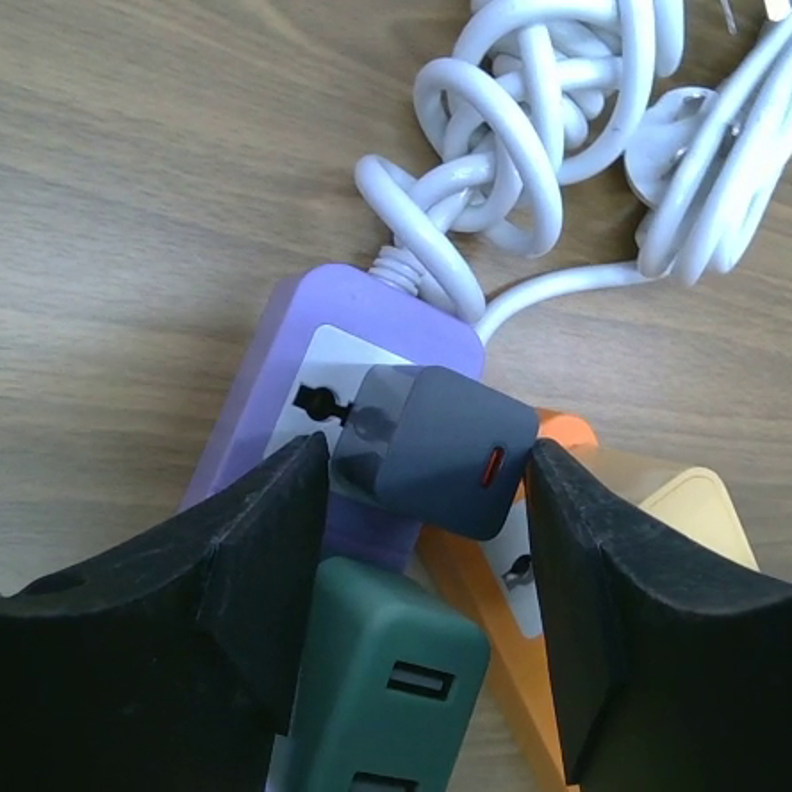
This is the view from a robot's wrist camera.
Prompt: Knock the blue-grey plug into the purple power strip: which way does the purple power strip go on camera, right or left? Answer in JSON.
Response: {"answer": "left"}

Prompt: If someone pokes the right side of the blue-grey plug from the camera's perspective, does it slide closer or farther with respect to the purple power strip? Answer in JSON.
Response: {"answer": "closer"}

